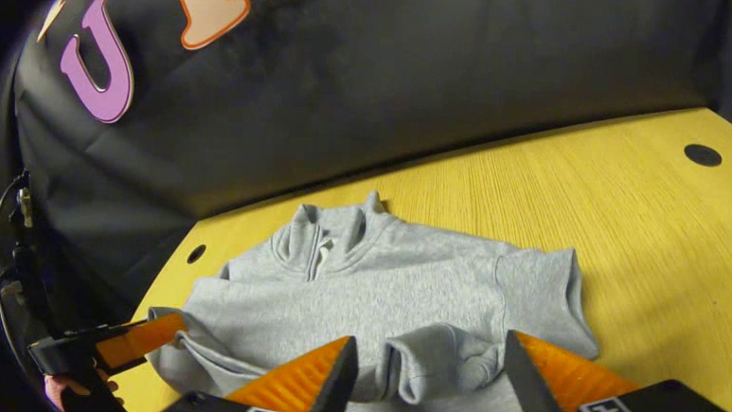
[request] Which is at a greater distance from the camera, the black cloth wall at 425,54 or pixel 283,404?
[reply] The black cloth wall at 425,54.
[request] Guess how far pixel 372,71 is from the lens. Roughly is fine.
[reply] 0.37 meters.
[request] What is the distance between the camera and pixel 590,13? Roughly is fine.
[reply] 0.23 meters.
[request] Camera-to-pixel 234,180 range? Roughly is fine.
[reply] 0.52 meters.
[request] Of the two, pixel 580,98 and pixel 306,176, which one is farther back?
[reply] Pixel 306,176.
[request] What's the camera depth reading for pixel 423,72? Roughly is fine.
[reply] 0.36 meters.
